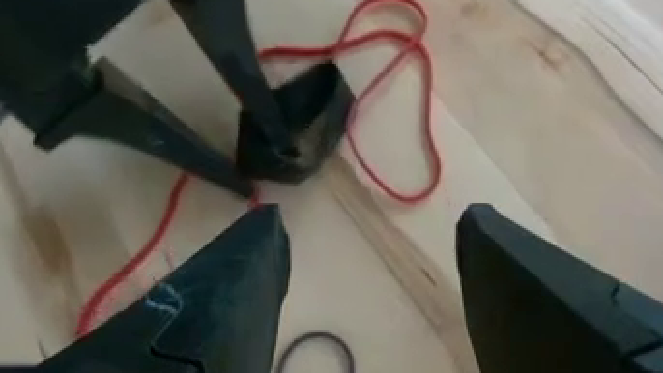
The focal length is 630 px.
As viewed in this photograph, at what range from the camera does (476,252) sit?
96 mm

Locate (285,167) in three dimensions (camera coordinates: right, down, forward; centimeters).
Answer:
(-1.7, -0.7, 23.2)

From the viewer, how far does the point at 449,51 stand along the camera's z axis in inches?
9.89

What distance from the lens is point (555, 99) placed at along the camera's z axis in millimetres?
239

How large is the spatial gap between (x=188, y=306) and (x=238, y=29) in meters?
0.147

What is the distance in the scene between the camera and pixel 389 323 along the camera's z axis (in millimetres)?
219

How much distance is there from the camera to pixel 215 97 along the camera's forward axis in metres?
0.258

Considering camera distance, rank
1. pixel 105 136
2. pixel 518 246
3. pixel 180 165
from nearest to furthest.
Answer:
pixel 518 246 < pixel 105 136 < pixel 180 165

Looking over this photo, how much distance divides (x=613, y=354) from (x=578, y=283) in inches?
0.59

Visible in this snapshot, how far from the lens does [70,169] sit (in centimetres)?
25.5

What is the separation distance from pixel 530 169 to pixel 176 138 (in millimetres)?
127

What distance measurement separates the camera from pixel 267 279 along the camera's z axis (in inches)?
3.38

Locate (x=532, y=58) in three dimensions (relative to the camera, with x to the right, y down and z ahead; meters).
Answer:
(0.079, -0.050, 0.246)

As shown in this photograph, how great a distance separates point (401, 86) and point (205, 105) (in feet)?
0.263

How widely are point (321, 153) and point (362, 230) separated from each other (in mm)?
33

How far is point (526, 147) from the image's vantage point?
233mm

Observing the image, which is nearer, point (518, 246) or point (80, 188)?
point (518, 246)

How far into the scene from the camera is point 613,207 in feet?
0.728

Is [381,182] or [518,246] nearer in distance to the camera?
[518,246]

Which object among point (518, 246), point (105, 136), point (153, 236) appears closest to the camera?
point (518, 246)

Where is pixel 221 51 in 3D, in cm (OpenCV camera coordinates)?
(-3.6, -4.4, 20.3)

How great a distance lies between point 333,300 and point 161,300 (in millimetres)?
156
